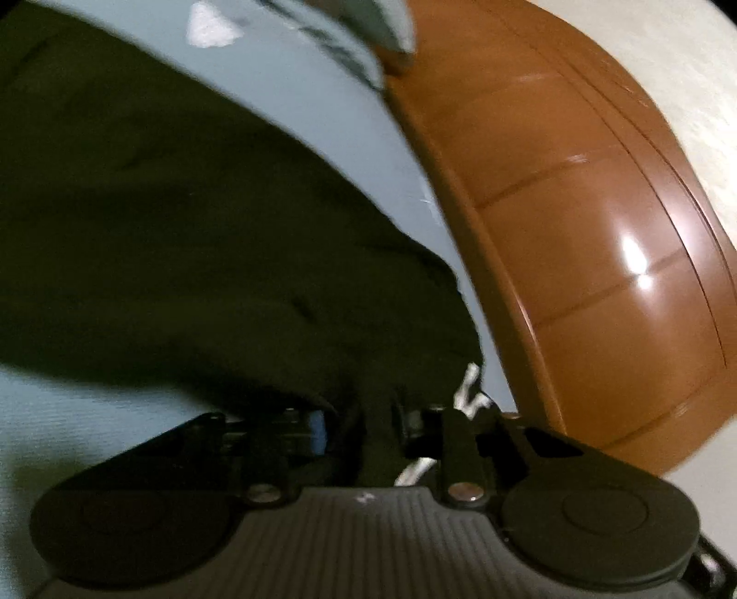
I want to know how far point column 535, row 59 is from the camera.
630 millimetres.
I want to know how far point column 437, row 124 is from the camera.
717 millimetres.
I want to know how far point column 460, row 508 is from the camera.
56 millimetres.
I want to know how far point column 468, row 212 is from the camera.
642 millimetres.
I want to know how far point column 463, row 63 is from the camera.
704 millimetres.
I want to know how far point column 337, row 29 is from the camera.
594 millimetres.
